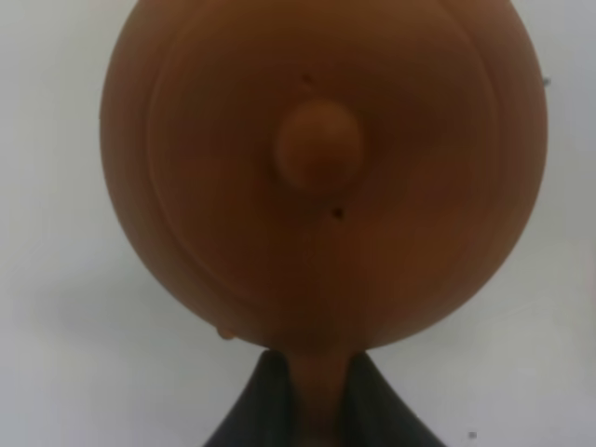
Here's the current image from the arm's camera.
Q1. Please tell me the depth of the spot at (79,307) as seen from the camera. Answer in millimetres.
A1. Along the camera's viewing axis, the spot at (79,307) is 247mm out.

Q2. Please tell me the depth of the spot at (82,352) as seen from the camera. Answer in millimetres.
A2. Along the camera's viewing axis, the spot at (82,352) is 248mm out.

Q3. Please tell me the depth of the spot at (71,107) as seen from the camera. Answer in millimetres.
A3. Along the camera's viewing axis, the spot at (71,107) is 244mm out.

